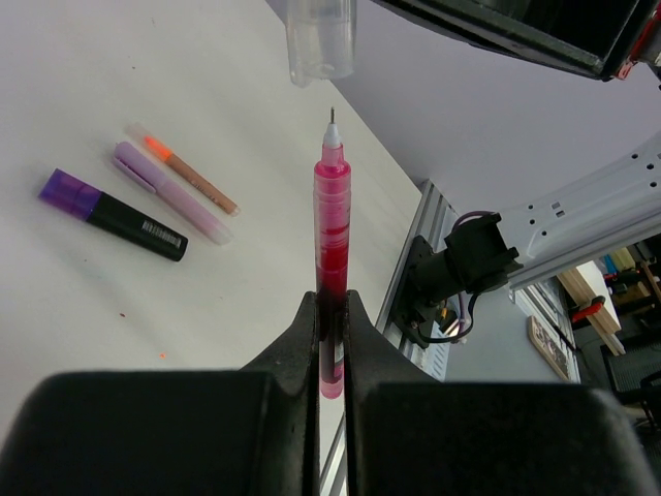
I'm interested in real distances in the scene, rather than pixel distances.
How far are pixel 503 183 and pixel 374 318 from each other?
17.75 inches

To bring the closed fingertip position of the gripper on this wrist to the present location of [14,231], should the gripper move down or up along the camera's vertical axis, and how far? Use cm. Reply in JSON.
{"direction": "up", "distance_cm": 3.0}

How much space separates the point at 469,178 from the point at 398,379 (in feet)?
2.56

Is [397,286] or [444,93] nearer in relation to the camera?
[397,286]

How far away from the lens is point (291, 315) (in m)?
0.40

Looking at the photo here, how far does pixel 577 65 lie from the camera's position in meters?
0.10

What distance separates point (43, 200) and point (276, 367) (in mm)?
281

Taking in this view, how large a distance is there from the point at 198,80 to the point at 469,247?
1.235ft

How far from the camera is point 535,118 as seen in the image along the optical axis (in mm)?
697

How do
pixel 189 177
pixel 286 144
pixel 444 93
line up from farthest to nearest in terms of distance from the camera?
1. pixel 444 93
2. pixel 286 144
3. pixel 189 177

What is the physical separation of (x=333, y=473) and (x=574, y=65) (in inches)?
4.84

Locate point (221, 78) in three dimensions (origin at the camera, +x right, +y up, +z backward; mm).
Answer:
(-139, 208, -487)

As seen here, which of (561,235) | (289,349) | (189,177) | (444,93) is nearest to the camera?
(289,349)

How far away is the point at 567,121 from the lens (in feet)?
2.24

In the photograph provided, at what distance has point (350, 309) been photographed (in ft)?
0.40

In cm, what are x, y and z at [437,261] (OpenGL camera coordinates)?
(13.6, -1.6, -54.6)

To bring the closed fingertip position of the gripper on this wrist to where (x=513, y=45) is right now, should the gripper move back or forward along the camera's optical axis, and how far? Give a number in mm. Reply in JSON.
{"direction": "back", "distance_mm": 55}

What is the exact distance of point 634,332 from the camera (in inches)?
161.20

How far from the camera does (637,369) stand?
3773 millimetres

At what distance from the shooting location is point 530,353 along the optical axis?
31.19 inches

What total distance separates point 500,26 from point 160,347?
288mm

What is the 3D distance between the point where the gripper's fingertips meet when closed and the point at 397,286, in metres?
0.41

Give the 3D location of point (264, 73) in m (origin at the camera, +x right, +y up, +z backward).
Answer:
(-0.100, 0.246, -0.562)

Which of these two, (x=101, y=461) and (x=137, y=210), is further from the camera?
(x=137, y=210)

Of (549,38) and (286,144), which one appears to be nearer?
(549,38)

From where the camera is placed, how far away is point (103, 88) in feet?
1.18

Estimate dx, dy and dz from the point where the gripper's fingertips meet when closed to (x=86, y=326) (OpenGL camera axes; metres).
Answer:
(-0.163, -0.031, -0.114)
